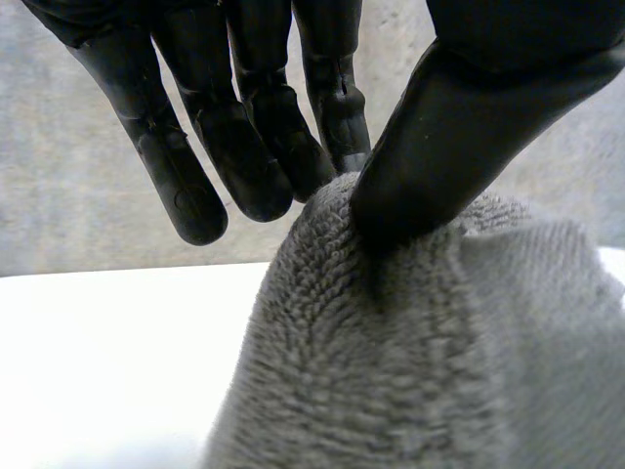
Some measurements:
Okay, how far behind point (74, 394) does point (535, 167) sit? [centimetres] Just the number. 50.4
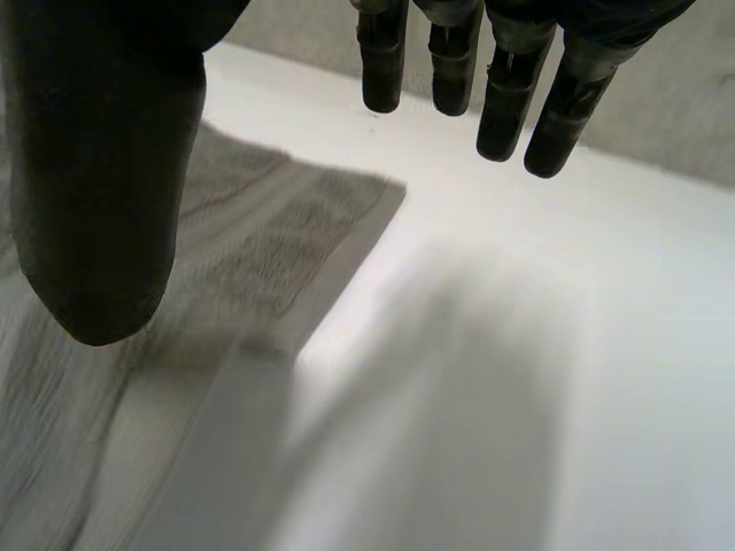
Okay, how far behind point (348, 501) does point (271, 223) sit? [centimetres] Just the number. 14.1
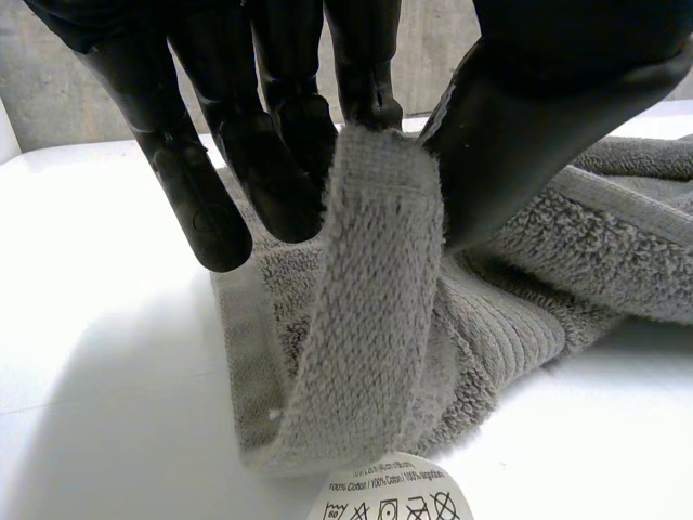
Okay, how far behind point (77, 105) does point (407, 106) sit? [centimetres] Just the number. 12.5
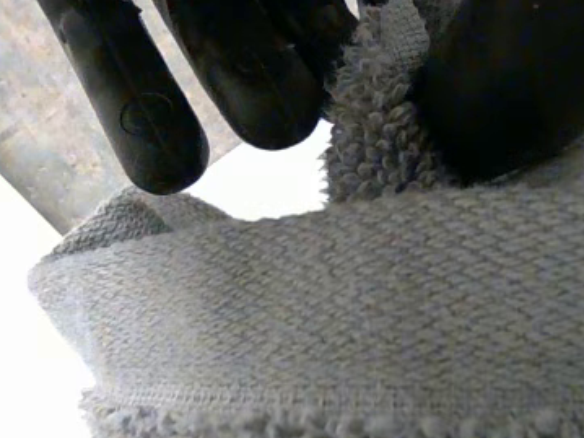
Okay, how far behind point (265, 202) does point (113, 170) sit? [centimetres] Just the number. 13.4
